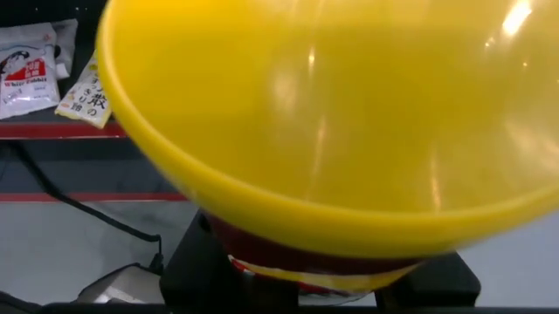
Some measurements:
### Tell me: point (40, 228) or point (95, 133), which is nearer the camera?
point (95, 133)

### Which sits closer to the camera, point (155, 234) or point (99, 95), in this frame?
point (99, 95)

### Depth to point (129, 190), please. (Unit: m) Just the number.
1.010

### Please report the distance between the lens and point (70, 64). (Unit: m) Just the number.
0.697

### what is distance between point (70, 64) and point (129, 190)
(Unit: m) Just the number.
0.465

